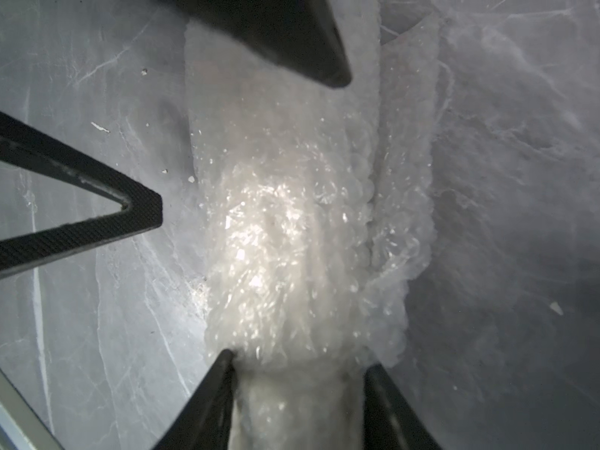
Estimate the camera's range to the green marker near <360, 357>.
No green marker in view, so I can't say.
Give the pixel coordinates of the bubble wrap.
<260, 233>
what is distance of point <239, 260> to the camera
87 millimetres
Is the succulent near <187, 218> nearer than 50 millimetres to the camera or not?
This image doesn't seem to have a succulent in it.
